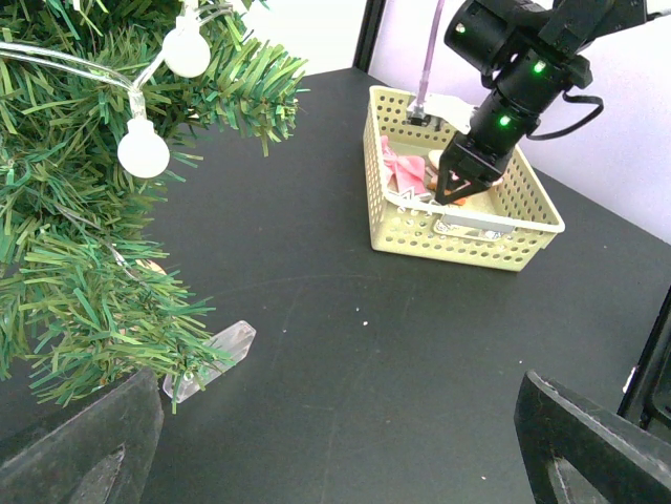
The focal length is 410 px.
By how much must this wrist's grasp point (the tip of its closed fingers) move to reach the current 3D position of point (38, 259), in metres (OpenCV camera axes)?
(-0.109, -0.031, 0.052)

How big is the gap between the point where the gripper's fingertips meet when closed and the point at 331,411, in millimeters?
255

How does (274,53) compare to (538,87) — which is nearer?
(274,53)

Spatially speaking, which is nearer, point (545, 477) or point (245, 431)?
point (545, 477)

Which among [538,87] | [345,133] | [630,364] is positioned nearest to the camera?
[538,87]

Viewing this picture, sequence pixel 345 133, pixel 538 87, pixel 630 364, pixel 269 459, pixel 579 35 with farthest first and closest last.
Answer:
pixel 345 133 → pixel 630 364 → pixel 538 87 → pixel 579 35 → pixel 269 459

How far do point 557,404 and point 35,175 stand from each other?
0.163 meters

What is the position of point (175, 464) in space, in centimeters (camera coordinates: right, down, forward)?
(-11.2, 14.5, 28.2)

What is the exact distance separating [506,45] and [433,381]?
0.321 metres

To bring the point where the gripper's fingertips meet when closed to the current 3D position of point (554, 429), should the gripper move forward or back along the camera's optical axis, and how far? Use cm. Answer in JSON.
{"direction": "back", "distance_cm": 1.7}

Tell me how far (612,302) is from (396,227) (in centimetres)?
29.4

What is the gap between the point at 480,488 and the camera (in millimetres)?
313

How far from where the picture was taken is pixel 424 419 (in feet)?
1.129

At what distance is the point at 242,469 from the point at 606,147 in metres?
0.735

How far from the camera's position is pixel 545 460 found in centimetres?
8.2

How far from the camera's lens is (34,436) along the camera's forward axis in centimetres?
6.2

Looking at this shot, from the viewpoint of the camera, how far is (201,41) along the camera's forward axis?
0.455 feet

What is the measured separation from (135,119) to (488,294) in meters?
0.422

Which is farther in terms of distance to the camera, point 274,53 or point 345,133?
point 345,133

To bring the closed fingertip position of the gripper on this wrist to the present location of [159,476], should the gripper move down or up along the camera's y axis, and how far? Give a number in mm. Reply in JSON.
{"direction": "down", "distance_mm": 116}

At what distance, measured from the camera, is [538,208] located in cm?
49.1

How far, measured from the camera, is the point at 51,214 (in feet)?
0.506

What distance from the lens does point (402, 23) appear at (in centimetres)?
84.7

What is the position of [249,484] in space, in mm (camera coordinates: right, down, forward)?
(-61, 159, 283)

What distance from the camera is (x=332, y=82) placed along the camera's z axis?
2.631 feet

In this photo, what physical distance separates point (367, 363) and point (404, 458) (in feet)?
0.276

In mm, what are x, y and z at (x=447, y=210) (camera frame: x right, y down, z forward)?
(115, -47, 428)
